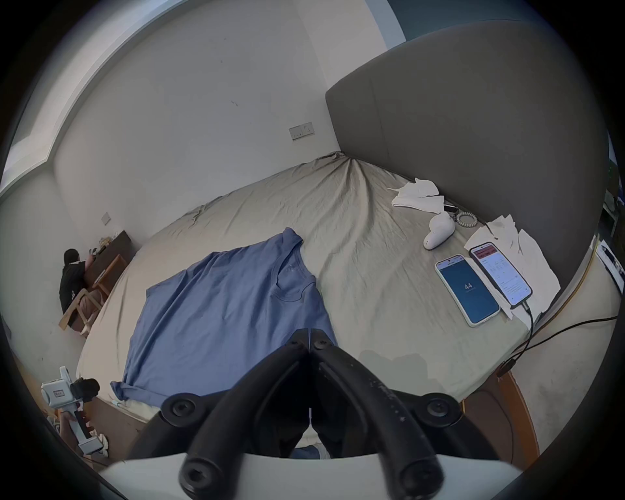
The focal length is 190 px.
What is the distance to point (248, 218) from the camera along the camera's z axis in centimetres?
77.0

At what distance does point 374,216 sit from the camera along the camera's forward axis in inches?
19.91

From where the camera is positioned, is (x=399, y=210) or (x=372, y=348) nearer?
(x=372, y=348)

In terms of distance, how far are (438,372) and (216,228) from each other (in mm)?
946

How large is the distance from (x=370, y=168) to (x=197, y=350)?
976 millimetres

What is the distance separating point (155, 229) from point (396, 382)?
205.4 cm

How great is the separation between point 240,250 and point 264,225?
15.6 cm

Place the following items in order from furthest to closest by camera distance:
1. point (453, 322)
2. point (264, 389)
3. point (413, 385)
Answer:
point (453, 322), point (413, 385), point (264, 389)

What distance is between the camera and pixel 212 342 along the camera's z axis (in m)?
0.33

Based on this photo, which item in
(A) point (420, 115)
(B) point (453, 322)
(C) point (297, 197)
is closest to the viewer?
(B) point (453, 322)

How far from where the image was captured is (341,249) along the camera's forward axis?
439 mm

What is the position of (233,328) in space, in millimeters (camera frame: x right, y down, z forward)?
(-166, 163, 343)

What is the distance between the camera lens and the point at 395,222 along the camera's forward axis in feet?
1.50

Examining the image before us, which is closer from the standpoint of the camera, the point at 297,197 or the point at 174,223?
the point at 297,197

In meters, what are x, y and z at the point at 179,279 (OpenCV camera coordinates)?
(-0.483, 0.105, 0.552)

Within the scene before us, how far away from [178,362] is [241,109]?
4.836 feet

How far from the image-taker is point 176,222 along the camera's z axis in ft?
4.25

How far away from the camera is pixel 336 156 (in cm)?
122.4

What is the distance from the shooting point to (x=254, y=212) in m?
0.81

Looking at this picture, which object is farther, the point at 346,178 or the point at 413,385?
the point at 346,178

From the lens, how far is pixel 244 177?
132.2 centimetres

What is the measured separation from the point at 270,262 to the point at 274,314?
0.536ft

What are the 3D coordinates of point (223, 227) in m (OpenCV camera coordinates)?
(-0.419, -0.106, 0.799)
